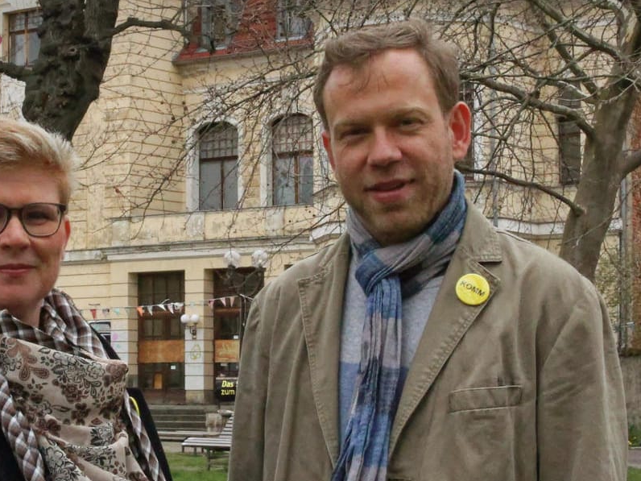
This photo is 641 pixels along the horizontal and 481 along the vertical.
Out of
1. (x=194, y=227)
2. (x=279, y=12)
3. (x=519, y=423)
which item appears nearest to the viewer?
(x=519, y=423)

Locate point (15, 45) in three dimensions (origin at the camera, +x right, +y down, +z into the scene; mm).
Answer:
(-7819, -5006, 38157)

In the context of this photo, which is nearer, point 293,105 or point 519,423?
point 519,423

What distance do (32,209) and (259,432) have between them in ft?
2.22

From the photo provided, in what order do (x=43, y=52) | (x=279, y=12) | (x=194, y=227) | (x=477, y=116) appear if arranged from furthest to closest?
1. (x=194, y=227)
2. (x=477, y=116)
3. (x=279, y=12)
4. (x=43, y=52)

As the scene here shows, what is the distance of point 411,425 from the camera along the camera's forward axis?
288cm

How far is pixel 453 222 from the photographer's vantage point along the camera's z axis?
3.05 metres

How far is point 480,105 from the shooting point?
1129 centimetres

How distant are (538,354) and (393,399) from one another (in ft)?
0.94

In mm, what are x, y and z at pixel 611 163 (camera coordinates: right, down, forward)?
(2089, -557, 10972)

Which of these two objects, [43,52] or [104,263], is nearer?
[43,52]

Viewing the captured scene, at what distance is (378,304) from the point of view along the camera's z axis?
2.97 metres

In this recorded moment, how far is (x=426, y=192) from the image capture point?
9.81 feet

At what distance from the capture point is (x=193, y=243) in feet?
124

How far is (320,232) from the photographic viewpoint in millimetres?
19792

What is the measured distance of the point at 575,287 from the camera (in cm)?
292

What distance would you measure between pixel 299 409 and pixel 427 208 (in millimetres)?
483

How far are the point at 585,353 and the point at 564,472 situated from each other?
224 millimetres

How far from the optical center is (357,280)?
3.08 m

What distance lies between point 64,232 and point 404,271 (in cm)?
72

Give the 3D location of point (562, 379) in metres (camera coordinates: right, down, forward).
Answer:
(0.45, 0.26, 2.82)

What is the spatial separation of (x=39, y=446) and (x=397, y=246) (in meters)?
0.82

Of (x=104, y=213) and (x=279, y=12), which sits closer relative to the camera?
(x=279, y=12)
